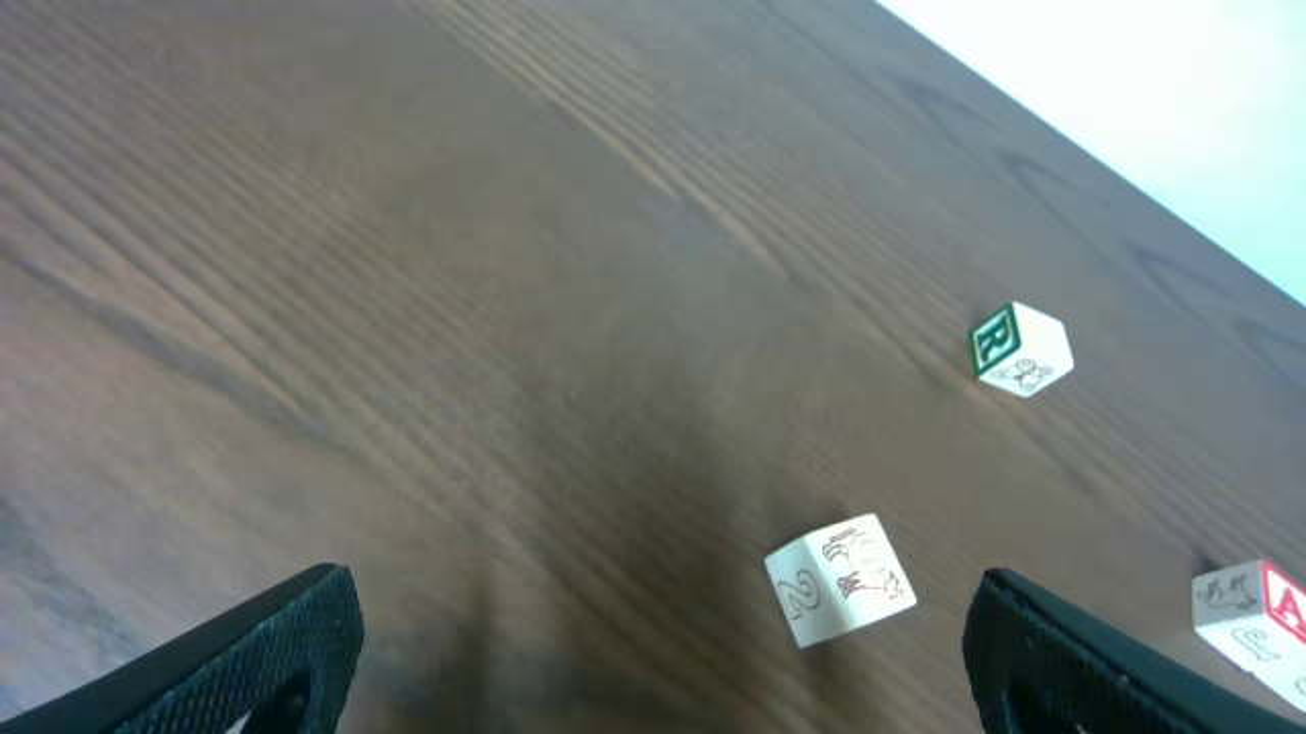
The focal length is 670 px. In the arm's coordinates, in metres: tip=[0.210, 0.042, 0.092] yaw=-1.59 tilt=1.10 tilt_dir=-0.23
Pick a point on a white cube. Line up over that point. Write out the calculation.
White cube: pixel (1249, 602)
Going straight down, the gripper lands at: (507, 698)
Offset right in the image ≈ 0.297 m
Offset up in the image ≈ 0.049 m
Image right, in the arm's axes = (cos(yaw), sin(yaw)) = (cos(-1.59), sin(-1.59)) = (-0.019, -1.000)
Image up, in the arm's axes = (-sin(yaw), cos(yaw)) = (1.000, -0.019)
Move = offset right × image right + offset up × image up = 0.297 × (-0.019, -1.000) + 0.049 × (1.000, -0.019) = (0.043, -0.298) m
Target = tip + move = (0.210, 0.042) + (0.043, -0.298) = (0.253, -0.256) m
Distance to move = √(0.043² + (-0.298)²) = 0.301 m
Lined up to begin with (within 0.02 m)? 0.301 ≥ 0.02, so no
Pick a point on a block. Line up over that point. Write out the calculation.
Block: pixel (1023, 357)
Going straight down, the gripper lands at: (507, 698)
Offset right in the image ≈ 0.212 m
Offset up in the image ≈ 0.150 m
Image right, in the arm's axes = (cos(yaw), sin(yaw)) = (cos(-1.59), sin(-1.59)) = (-0.019, -1.000)
Image up, in the arm's axes = (-sin(yaw), cos(yaw)) = (1.000, -0.019)
Move = offset right × image right + offset up × image up = 0.212 × (-0.019, -1.000) + 0.150 × (1.000, -0.019) = (0.146, -0.215) m
Target = tip + move = (0.210, 0.042) + (0.146, -0.215) = (0.356, -0.173) m
Distance to move = √(0.146² + (-0.215)²) = 0.260 m
Lined up to begin with (within 0.02 m)? 0.260 ≥ 0.02, so no
